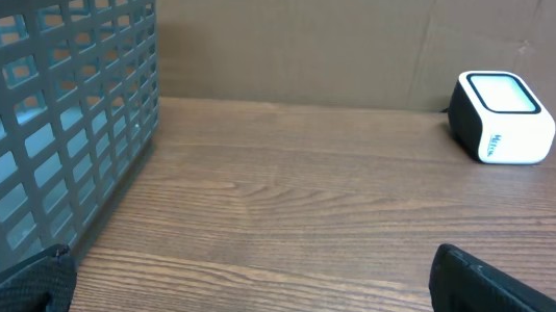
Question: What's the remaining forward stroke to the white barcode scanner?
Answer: Close to 31.1 cm.

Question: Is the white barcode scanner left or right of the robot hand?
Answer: Right, as far as I can tell.

